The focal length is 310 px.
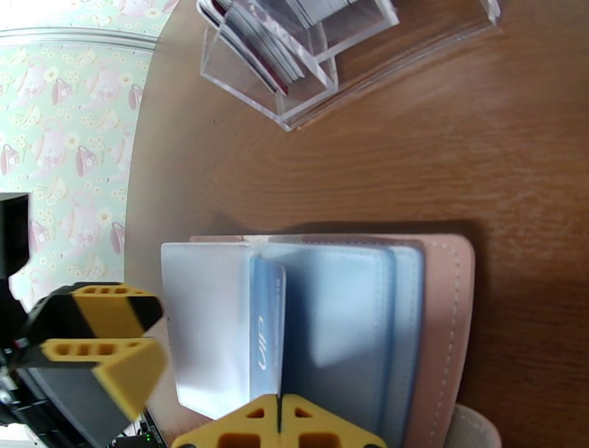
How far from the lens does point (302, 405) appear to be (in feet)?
0.26

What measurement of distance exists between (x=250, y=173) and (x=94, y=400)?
5.25 inches

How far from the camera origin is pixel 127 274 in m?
0.48

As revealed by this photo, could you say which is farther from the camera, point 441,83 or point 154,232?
point 154,232

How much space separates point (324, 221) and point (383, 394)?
59 millimetres

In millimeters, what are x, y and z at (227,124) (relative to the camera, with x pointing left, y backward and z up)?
(37, -173, 71)

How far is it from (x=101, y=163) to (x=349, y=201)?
2.011ft

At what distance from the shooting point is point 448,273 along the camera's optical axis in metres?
0.07

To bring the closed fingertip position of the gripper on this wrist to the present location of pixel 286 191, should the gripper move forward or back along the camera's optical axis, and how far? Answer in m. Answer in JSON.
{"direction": "forward", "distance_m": 0.034}

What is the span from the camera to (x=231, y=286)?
12.8 centimetres

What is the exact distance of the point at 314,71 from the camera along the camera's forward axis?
0.298ft

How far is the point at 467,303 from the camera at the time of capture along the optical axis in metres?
0.06

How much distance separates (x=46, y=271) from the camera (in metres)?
0.47

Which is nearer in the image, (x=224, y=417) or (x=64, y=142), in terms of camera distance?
(x=224, y=417)

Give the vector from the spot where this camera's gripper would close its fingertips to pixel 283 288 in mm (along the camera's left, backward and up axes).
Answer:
(4, -5, 35)

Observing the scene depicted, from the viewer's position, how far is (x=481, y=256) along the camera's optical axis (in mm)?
62

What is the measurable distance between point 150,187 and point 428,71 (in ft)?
1.11

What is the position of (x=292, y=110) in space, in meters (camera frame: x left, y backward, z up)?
(-0.001, -0.111, 0.051)

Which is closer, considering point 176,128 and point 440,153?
point 440,153

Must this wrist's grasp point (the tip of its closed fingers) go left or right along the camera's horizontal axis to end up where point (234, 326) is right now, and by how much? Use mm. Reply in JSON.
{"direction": "left", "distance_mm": 26}

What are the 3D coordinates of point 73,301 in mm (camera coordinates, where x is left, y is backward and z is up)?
(139, -161, -37)

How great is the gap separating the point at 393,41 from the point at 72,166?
2.087ft

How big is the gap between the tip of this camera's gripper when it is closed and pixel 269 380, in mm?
16

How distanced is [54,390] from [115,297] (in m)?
0.08

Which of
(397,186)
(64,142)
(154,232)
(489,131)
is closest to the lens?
(489,131)

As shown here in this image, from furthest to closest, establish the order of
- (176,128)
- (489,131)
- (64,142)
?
(64,142), (176,128), (489,131)

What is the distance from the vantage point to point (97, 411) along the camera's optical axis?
4.26 inches
